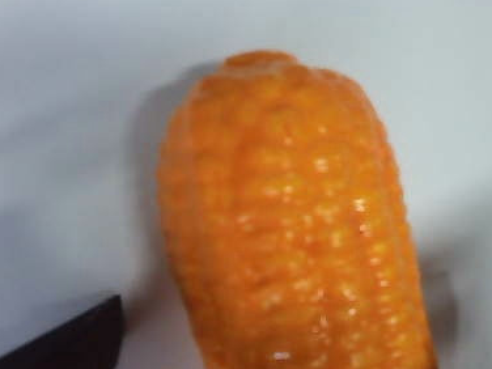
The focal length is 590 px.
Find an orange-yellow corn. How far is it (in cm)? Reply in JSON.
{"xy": [308, 314], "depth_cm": 10.4}
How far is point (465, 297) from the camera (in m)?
0.161
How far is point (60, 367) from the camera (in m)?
0.105
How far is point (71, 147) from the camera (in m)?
0.152
